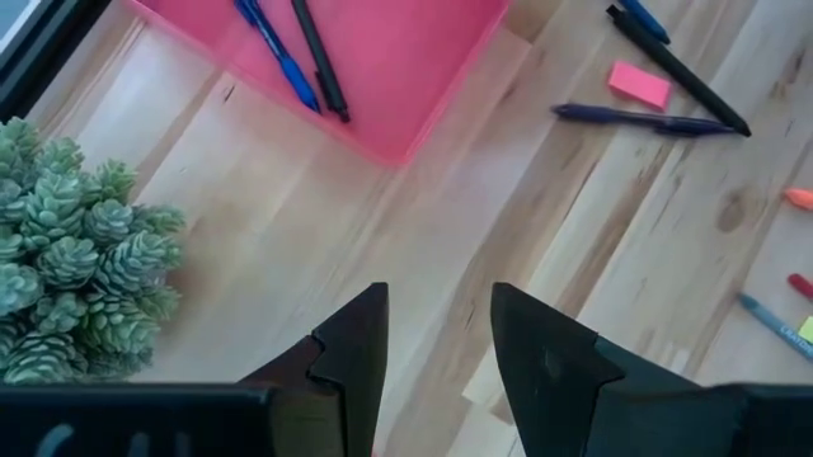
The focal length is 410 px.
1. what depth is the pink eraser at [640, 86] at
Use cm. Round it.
31 cm
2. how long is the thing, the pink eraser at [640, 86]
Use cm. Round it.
5 cm
